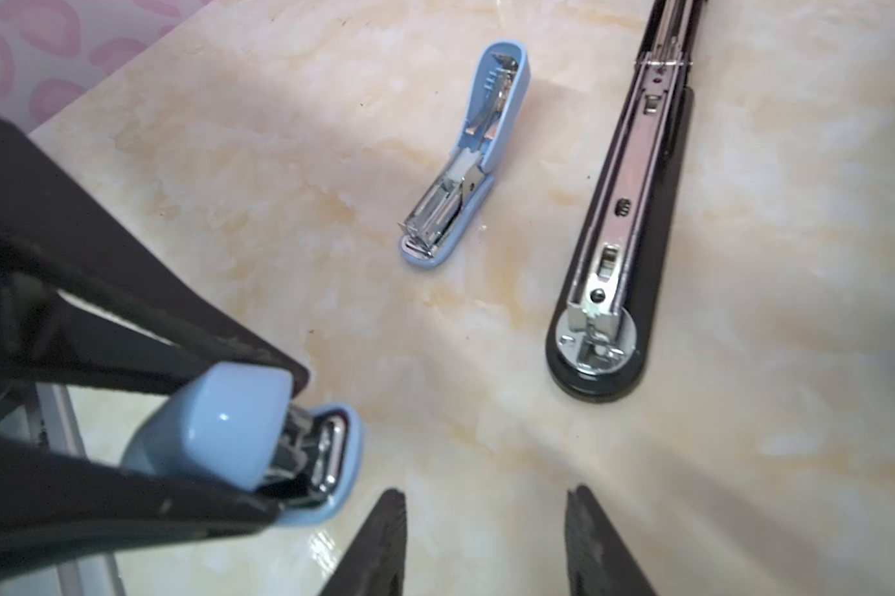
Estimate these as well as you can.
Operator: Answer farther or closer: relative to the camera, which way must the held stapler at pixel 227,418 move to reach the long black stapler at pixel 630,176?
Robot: farther
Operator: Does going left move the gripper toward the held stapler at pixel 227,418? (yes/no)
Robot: Yes.
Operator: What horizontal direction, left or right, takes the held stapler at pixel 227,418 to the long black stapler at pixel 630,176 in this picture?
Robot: right
